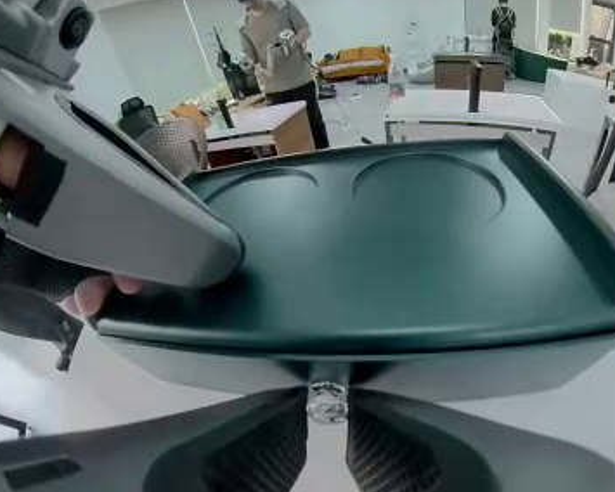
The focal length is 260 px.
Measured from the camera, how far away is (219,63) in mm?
4021

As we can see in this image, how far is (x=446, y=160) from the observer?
0.469 ft

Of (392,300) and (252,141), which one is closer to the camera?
(392,300)

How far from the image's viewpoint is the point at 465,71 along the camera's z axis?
7.447 feet

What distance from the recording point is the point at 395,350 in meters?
0.085

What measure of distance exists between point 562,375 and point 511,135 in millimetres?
144

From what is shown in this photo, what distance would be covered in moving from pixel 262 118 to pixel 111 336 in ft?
4.947

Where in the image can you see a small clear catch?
(326, 394)

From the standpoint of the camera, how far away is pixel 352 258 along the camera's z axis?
103mm

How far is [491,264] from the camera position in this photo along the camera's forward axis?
9.8cm

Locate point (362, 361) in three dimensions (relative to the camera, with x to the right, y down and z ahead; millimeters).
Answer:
(20, 42, 89)

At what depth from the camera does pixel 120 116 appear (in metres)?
2.984

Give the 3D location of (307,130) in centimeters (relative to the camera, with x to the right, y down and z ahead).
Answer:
(-0.7, -70.6, 154.1)

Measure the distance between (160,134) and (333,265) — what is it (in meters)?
1.190

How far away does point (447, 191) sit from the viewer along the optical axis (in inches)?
4.81

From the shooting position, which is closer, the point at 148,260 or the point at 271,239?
the point at 148,260

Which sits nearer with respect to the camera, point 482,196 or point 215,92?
point 482,196

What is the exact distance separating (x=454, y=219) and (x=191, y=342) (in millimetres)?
132
